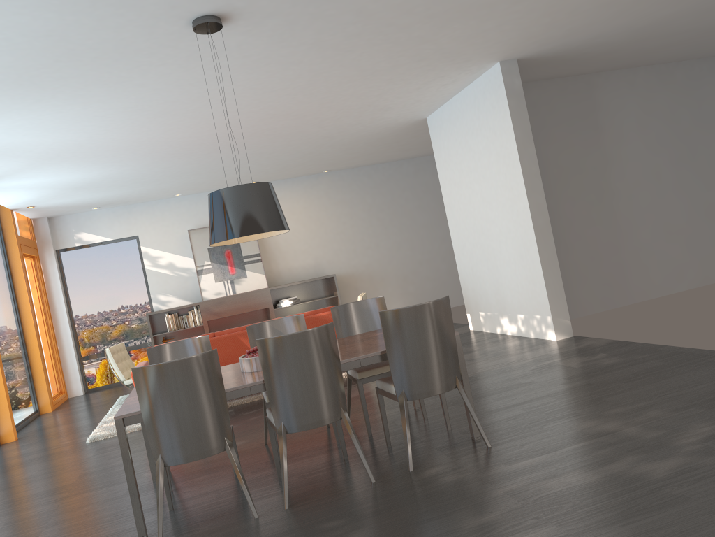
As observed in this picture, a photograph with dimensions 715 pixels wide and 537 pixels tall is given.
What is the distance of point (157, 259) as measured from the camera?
1131 centimetres

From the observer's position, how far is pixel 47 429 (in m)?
7.88

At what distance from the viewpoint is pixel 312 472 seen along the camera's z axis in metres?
4.06

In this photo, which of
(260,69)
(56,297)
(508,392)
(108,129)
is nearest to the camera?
(508,392)

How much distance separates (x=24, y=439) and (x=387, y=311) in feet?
19.5

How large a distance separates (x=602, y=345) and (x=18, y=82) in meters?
5.64

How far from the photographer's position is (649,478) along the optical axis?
2948 mm

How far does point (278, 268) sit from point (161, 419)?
849cm

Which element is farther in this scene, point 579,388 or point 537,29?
point 537,29

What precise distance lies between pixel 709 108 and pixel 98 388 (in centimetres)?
1079

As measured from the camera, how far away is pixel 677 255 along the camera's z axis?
8.54 meters

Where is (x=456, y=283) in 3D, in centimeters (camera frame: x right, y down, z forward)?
(203, 42, 1275)

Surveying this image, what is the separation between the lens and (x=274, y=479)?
4077 millimetres

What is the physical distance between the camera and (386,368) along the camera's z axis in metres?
4.72

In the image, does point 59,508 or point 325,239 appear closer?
point 59,508

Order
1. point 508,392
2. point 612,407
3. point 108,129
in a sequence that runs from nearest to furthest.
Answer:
1. point 612,407
2. point 508,392
3. point 108,129

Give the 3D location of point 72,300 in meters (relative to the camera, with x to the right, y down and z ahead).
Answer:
(-5.06, 0.66, 10.98)

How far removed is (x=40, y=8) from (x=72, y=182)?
524 cm

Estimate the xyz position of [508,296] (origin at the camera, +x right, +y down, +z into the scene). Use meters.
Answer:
(1.88, 0.42, 7.69)

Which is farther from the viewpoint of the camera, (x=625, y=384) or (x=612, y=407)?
(x=625, y=384)

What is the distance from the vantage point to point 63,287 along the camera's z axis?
35.9 ft

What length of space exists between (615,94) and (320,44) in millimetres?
5005

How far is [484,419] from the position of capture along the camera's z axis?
4.45 metres
